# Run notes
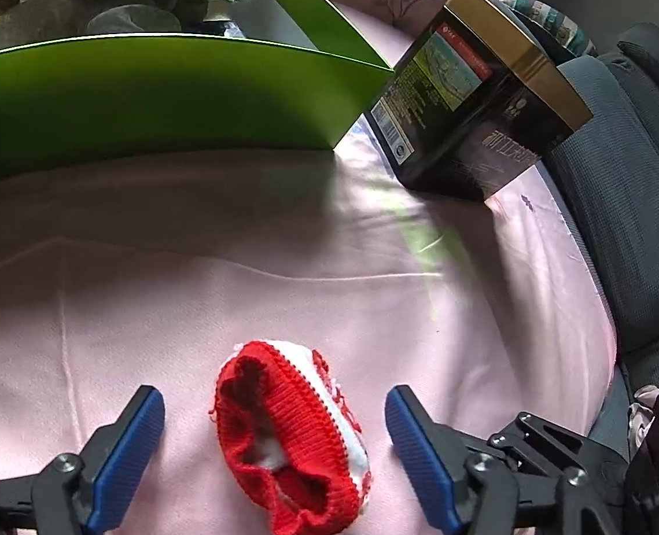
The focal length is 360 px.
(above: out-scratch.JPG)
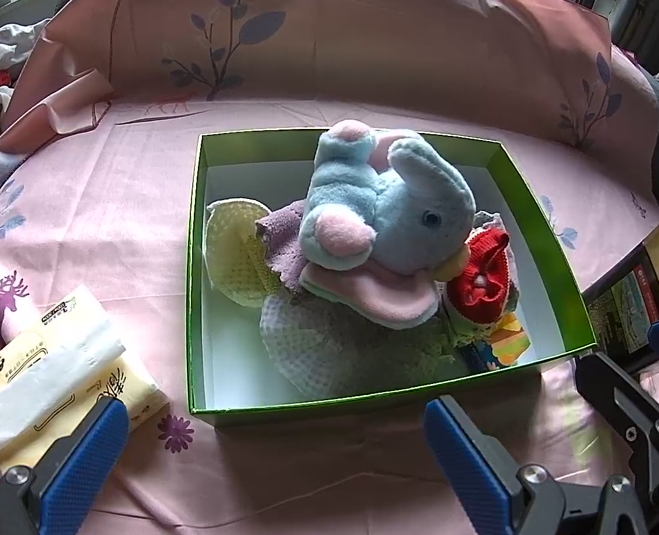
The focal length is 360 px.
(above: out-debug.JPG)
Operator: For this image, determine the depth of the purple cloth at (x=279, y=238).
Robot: 0.217 m
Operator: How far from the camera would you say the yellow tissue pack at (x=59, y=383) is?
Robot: 0.145 m
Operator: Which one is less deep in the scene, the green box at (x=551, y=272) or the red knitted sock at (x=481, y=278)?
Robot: The red knitted sock
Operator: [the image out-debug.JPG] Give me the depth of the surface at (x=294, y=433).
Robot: 0.212 m
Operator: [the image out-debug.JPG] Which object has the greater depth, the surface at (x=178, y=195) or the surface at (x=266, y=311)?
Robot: The surface at (x=178, y=195)
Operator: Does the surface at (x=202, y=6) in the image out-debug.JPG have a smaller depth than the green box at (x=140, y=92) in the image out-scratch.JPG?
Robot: No
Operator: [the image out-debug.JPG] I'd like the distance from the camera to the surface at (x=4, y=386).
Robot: 0.131 m
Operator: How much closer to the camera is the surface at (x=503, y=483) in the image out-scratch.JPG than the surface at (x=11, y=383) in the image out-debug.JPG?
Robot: 0.068 m
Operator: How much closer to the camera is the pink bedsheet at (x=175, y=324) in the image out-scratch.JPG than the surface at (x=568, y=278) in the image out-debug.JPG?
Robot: 0.104 m
